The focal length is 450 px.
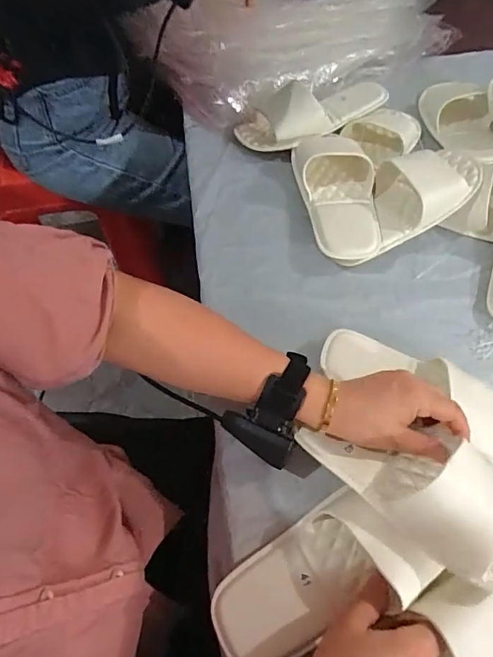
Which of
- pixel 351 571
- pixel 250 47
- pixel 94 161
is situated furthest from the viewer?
pixel 94 161

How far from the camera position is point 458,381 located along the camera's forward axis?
1.506 feet

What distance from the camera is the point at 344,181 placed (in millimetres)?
607

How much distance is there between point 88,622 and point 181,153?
73.8 centimetres

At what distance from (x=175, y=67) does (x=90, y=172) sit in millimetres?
219

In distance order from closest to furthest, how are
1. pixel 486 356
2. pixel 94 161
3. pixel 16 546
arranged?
pixel 16 546, pixel 486 356, pixel 94 161

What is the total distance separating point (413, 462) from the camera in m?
0.41

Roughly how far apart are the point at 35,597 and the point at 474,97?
813mm

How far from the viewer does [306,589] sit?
384 millimetres

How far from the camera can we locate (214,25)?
0.64m

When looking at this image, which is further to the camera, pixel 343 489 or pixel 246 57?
pixel 246 57

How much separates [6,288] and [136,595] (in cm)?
26.5

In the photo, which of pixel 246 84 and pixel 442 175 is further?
pixel 246 84

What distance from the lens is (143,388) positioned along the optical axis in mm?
1219

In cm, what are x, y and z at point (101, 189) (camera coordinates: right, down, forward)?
(-25.3, -24.5, 82.3)

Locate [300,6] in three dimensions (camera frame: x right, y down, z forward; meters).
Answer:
(0.077, -0.452, 0.633)

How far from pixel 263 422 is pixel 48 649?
0.720 feet

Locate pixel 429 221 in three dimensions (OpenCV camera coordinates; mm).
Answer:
(230, -134, 555)

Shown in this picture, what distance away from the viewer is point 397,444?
1.275ft

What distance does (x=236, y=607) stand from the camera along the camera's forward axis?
0.38 meters

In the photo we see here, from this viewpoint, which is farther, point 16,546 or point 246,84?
point 246,84

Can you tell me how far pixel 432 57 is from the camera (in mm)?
808

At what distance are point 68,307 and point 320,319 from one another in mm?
281
